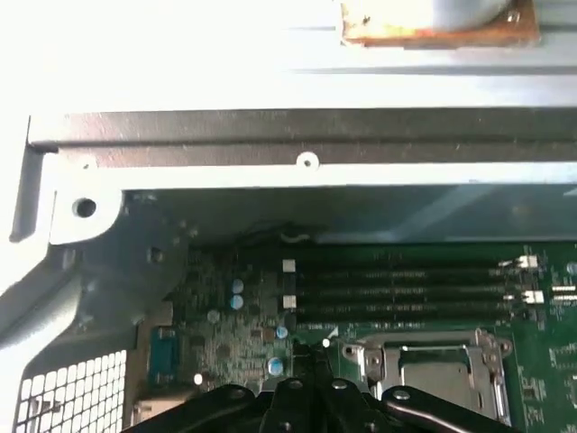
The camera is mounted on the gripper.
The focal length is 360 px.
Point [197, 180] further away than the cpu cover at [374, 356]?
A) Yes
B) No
B
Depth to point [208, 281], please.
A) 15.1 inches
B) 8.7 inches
B
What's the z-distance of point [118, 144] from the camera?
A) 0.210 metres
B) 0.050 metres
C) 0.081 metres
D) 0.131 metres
C
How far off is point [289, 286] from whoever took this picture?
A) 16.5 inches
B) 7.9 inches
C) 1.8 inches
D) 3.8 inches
B
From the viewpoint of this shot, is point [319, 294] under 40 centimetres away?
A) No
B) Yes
B
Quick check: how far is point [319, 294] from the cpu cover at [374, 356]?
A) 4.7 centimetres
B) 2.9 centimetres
A
